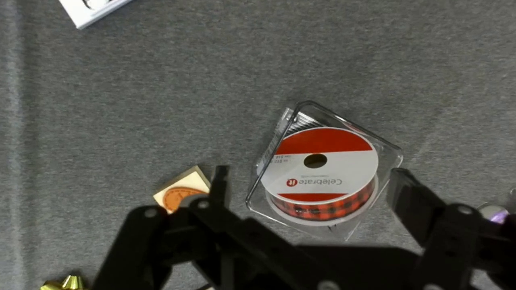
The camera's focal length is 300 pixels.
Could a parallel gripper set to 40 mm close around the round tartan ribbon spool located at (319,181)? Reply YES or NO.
NO
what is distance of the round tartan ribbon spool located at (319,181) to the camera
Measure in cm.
22.6
